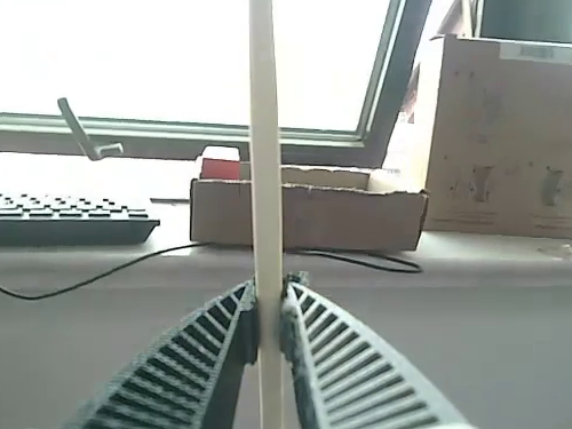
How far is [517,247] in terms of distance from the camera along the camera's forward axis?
484mm

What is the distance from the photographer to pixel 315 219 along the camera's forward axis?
395 millimetres

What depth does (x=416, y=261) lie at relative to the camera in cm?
41.9

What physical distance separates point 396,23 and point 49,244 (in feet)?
1.970

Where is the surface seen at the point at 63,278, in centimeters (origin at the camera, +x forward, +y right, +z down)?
(35.3, -15.3, 4.4)

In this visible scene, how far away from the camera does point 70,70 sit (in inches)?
26.75

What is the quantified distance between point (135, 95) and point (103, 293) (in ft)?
1.312

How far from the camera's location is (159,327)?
0.415 meters

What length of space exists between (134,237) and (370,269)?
7.24 inches

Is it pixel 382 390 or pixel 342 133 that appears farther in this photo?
pixel 342 133

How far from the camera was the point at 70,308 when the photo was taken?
0.396 meters

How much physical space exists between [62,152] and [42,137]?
3.0cm

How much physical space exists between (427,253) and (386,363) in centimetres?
35.9

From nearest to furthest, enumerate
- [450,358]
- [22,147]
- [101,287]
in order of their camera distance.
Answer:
1. [101,287]
2. [450,358]
3. [22,147]

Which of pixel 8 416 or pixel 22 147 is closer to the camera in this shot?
pixel 8 416

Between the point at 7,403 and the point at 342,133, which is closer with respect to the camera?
the point at 7,403

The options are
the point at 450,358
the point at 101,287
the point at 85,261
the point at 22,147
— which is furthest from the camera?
the point at 22,147

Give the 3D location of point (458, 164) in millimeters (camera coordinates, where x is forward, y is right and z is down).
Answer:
(492, 163, -48)

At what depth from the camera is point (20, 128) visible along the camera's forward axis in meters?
0.664

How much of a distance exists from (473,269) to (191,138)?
0.450 meters

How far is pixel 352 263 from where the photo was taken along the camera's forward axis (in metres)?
0.404

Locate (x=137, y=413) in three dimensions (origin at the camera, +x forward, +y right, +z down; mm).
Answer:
(87, -25, 34)

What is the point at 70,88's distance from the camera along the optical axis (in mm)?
691
